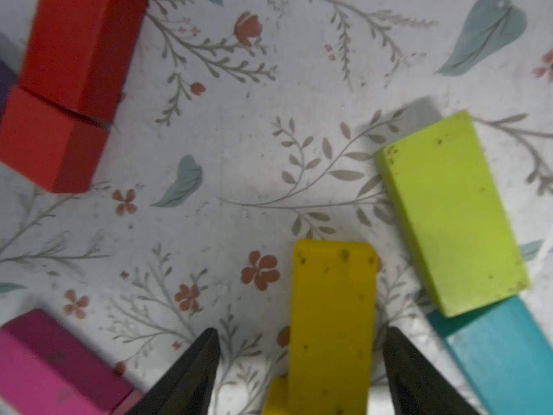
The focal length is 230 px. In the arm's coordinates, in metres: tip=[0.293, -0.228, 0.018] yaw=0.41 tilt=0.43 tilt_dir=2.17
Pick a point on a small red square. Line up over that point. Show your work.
Small red square: at (49, 144)
Where the gripper would land: (299, 338)
Offset right in the picture ≈ -0.097 m
Offset up in the picture ≈ 0.074 m
Picture right, in the arm's axes = (cos(yaw), sin(yaw)) = (cos(0.41), sin(0.41)) = (0.917, 0.399)
Picture up, in the arm's axes = (-sin(yaw), cos(yaw)) = (-0.399, 0.917)
Move = offset right × picture right + offset up × picture up = -0.097 × (0.917, 0.399) + 0.074 × (-0.399, 0.917) = (-0.118, 0.029) m
Goal = tip + move = (0.293, -0.228) + (-0.118, 0.029) = (0.175, -0.199) m
Length of the move = √((-0.118)² + 0.029²) = 0.122 m
Lined up before moving (within 0.02 m)? 0.122 ≥ 0.02, so no
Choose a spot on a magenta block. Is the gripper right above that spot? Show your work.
Magenta block: at (38, 366)
Where the gripper would land: (299, 338)
Offset right in the picture ≈ -0.113 m
Offset up in the picture ≈ -0.013 m
Picture right, in the arm's axes = (cos(yaw), sin(yaw)) = (cos(0.41), sin(0.41)) = (0.917, 0.399)
Picture up, in the arm's axes = (-sin(yaw), cos(yaw)) = (-0.399, 0.917)
Move = offset right × picture right + offset up × picture up = -0.113 × (0.917, 0.399) + (-0.013) × (-0.399, 0.917) = (-0.098, -0.057) m
Goal = tip + move = (0.293, -0.228) + (-0.098, -0.057) = (0.195, -0.285) m
Length of the move = √((-0.098)² + (-0.057)²) = 0.113 m
Lined up (within 0.02 m)? 0.113 ≥ 0.02, so no
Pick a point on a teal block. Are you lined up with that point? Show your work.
Teal block: at (505, 358)
Where the gripper would land: (299, 338)
Offset right in the picture ≈ 0.073 m
Offset up in the picture ≈ 0.002 m
Picture right, in the arm's axes = (cos(yaw), sin(yaw)) = (cos(0.41), sin(0.41)) = (0.917, 0.399)
Picture up, in the arm's axes = (-sin(yaw), cos(yaw)) = (-0.399, 0.917)
Move = offset right × picture right + offset up × picture up = 0.073 × (0.917, 0.399) + 0.002 × (-0.399, 0.917) = (0.066, 0.031) m
Goal = tip + move = (0.293, -0.228) + (0.066, 0.031) = (0.359, -0.197) m
Length of the move = √(0.066² + 0.031²) = 0.073 m
Lined up (within 0.02 m)? 0.073 ≥ 0.02, so no
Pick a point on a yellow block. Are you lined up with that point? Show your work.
Yellow block: at (335, 268)
Where the gripper would land: (299, 338)
Offset right in the picture ≈ 0.014 m
Offset up in the picture ≈ 0.031 m
Picture right, in the arm's axes = (cos(yaw), sin(yaw)) = (cos(0.41), sin(0.41)) = (0.917, 0.399)
Picture up, in the arm's axes = (-sin(yaw), cos(yaw)) = (-0.399, 0.917)
Move = offset right × picture right + offset up × picture up = 0.014 × (0.917, 0.399) + 0.031 × (-0.399, 0.917) = (0.000, 0.034) m
Goal = tip + move = (0.293, -0.228) + (0.000, 0.034) = (0.293, -0.194) m
Length of the move = √(0.000² + 0.034²) = 0.034 m
Lined up (within 0.02 m)? 0.034 ≥ 0.02, so no
